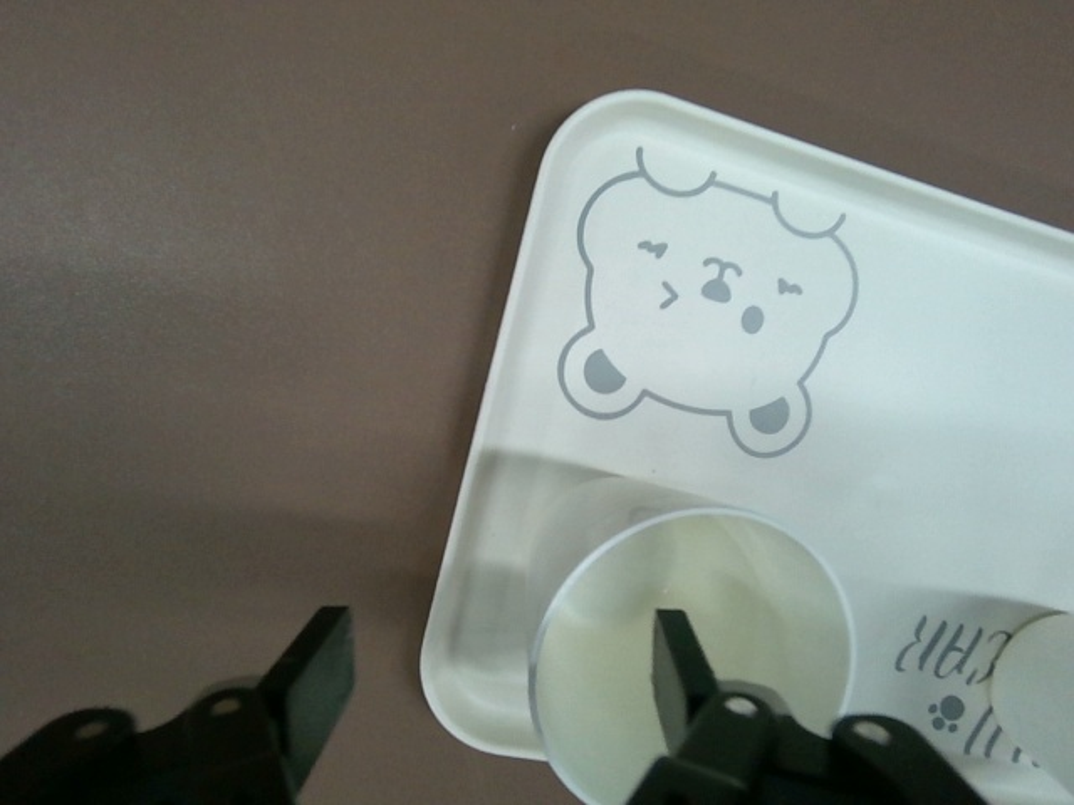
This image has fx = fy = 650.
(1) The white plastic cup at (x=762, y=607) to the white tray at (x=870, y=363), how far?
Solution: 0.098 metres
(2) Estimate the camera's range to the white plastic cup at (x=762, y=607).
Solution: 0.202 metres
